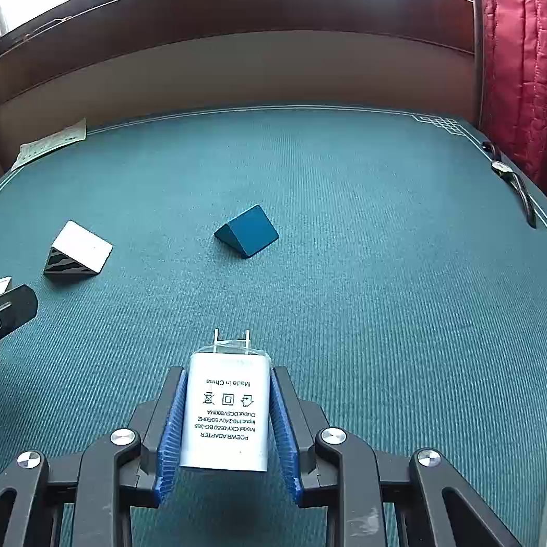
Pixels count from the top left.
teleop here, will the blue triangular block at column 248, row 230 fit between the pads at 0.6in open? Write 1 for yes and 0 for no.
0
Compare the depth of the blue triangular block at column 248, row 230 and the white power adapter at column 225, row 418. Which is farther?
blue triangular block
